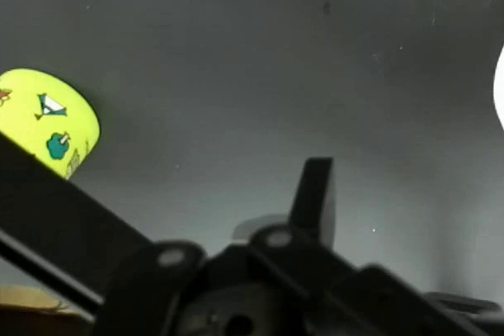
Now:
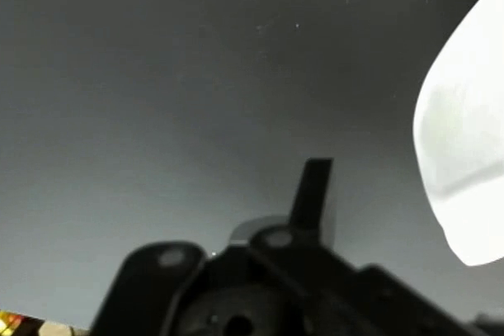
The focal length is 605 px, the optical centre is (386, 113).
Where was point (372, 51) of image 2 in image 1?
[457, 53]
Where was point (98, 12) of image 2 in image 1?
[262, 68]
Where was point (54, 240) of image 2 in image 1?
hidden
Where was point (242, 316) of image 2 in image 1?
on the gripper
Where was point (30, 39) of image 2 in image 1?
[219, 95]
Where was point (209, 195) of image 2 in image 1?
[359, 183]
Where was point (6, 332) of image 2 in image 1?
out of view
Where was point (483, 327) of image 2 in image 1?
on the gripper
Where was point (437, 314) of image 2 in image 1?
on the gripper
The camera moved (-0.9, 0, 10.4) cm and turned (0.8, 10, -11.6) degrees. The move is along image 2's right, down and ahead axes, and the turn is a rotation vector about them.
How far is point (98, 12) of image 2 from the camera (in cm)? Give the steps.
Same point in image 1: (262, 68)
Lens distortion: small
Without the rotation = (262, 68) rotated by (-0.8, -10, 11.6) degrees = (159, 38)
Shift in x = 159 - 98 = 61 px
Pixels from centre = 159 - 386 = -227 px
Depth = (focal length * move right - pixels from centre * move ahead) / shift = (605 * (-0.9) - (-227) * 10.4) / 61 = (-544.5 - (-2360.8)) / 61 = 1816.3 / 61 = 29.8 cm
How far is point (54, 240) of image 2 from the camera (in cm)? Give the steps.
Same point in image 1: hidden, so can't triangulate
Depth by eye ≈ 40.9 cm
